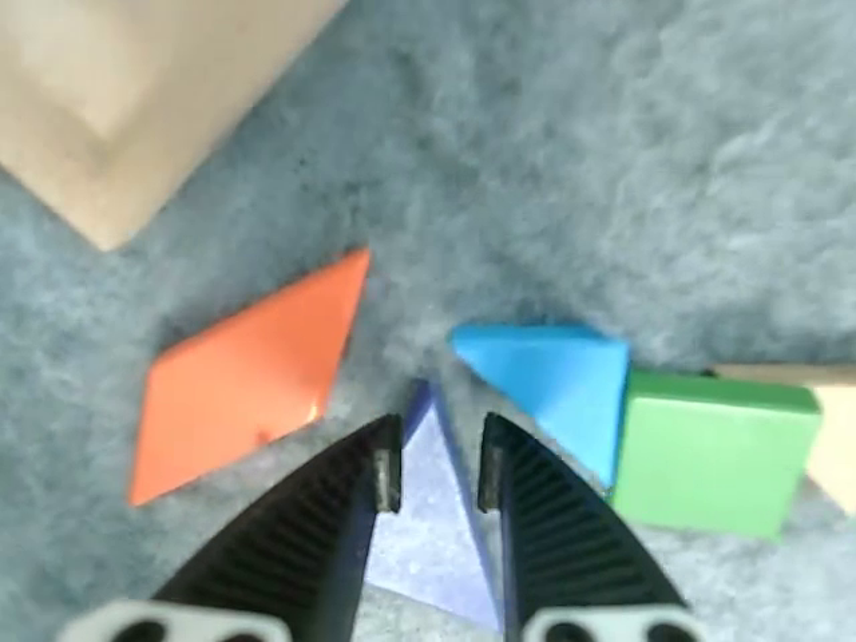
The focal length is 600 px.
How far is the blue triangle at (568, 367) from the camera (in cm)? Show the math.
Real span ≈ 2.1 cm
Edge pixels: (527, 414), (599, 333)
Span in pixels = √((599 - 527)² + (414 - 333)²) = 108 px
Distance from the camera = focal length · real span / span in pixels = 600 · 2.1 / 108 = 11.7 cm
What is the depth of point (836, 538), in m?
0.144
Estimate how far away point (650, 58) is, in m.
0.105
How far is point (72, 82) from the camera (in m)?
0.104
